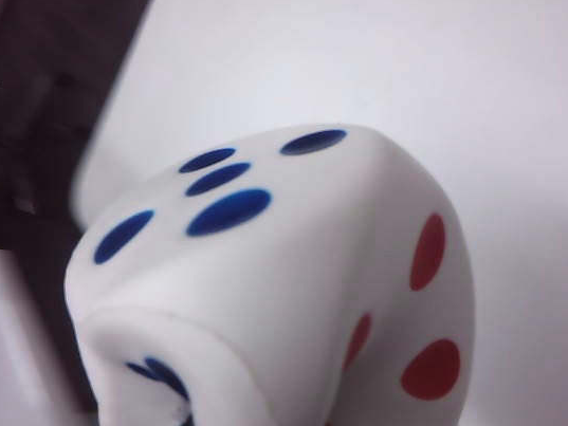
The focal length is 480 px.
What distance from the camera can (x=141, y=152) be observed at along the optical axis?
0.520 m

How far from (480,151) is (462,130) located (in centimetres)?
1.8

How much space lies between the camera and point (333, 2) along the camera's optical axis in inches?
14.73

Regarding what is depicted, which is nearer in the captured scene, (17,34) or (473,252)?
(473,252)

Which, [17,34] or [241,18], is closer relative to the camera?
[241,18]

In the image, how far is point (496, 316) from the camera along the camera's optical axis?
0.261m

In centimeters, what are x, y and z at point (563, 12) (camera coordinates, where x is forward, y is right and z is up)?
(26.0, 15.5, 11.2)

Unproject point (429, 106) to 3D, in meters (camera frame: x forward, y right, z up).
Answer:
(0.306, 0.094, 0.069)

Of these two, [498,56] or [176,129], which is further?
[176,129]

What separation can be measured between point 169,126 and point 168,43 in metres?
0.098

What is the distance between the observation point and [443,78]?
0.303 metres

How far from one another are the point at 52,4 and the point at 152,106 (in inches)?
90.96

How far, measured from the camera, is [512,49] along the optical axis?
0.277 meters

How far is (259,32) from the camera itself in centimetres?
42.7

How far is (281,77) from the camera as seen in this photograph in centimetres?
40.0

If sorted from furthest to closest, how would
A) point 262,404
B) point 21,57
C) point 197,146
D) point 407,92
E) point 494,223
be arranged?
point 21,57 > point 197,146 > point 407,92 > point 494,223 > point 262,404

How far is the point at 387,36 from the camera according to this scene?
33.6 cm

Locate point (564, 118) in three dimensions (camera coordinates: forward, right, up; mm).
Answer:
(253, 150, 50)

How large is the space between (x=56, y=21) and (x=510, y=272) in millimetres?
2580

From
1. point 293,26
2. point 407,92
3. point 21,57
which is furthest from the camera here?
point 21,57

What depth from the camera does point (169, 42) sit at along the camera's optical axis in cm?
51.9

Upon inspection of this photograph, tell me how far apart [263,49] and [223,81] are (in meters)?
0.053
